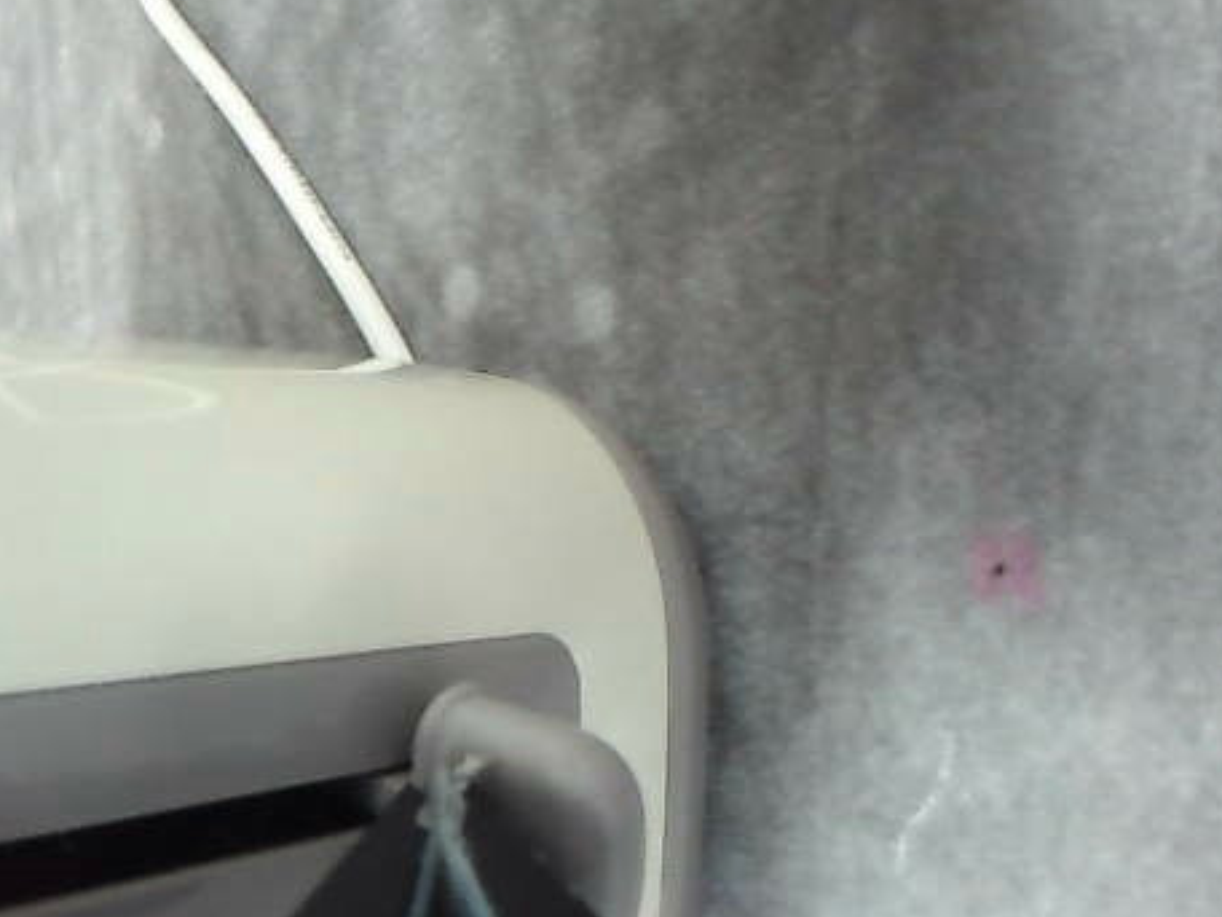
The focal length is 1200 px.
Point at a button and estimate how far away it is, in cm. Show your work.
Location: (513, 752)
Edges: (429, 703), (647, 864)
Span in the image = sqrt((647 - 429)^2 + (864 - 703)^2) = 271 px
Real span ≈ 3.1 cm
Depth = focal length * real span / span in the image = 1200 * 3.1 / 271 = 13.7 cm
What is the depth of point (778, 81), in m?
0.17
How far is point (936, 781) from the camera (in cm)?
16.4
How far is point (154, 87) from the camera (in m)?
0.30
